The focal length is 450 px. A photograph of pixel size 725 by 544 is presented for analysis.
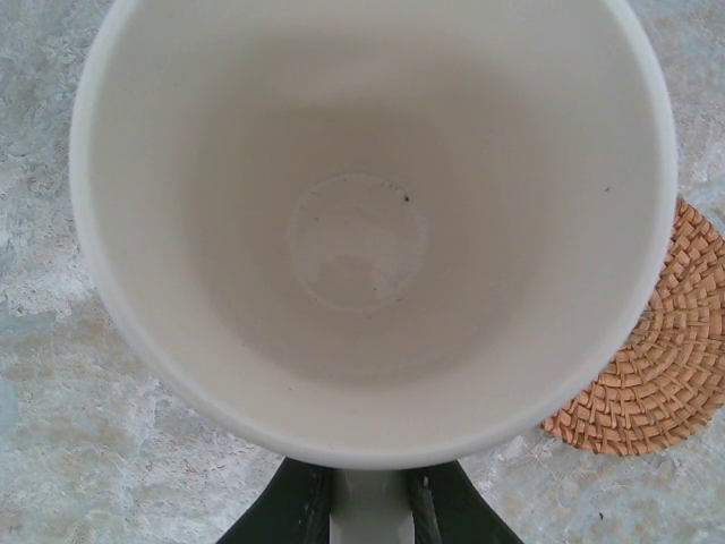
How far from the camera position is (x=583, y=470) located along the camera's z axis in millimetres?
173

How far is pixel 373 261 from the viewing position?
14.7cm

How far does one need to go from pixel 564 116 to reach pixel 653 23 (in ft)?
0.55

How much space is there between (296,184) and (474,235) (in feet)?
0.18

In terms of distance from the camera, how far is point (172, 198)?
7.9 centimetres

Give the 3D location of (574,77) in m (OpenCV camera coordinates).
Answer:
(0.034, -0.032, 0.071)

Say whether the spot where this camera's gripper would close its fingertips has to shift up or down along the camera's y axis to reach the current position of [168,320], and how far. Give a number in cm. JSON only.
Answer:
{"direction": "up", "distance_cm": 2.6}

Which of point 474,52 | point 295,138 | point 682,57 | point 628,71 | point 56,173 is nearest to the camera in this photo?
point 628,71

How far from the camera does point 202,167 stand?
0.09 m

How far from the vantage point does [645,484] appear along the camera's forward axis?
6.86 inches

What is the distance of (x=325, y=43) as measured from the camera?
9.1cm

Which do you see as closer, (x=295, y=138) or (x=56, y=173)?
(x=295, y=138)

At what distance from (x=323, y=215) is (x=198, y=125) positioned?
0.219 feet

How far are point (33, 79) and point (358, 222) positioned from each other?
14.1cm

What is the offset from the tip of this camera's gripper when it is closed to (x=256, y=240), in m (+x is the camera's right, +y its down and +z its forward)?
(-0.029, -0.042, 0.021)

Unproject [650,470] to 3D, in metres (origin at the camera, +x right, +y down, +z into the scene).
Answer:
(0.115, 0.078, 0.175)

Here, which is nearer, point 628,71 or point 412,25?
point 628,71

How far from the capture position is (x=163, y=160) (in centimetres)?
7.6

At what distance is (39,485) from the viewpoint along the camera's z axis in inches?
6.24

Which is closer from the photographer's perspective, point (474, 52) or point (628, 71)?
point (628, 71)

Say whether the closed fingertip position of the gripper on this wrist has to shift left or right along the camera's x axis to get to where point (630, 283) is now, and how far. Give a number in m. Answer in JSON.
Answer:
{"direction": "right", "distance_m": 0.035}

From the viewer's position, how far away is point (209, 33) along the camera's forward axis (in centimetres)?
7.5

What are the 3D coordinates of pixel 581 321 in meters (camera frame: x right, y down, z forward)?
(0.032, 0.007, 0.065)

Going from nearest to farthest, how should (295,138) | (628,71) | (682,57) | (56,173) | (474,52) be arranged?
(628,71), (474,52), (295,138), (56,173), (682,57)

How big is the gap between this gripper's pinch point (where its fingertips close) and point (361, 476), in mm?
18

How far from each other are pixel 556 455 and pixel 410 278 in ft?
0.32
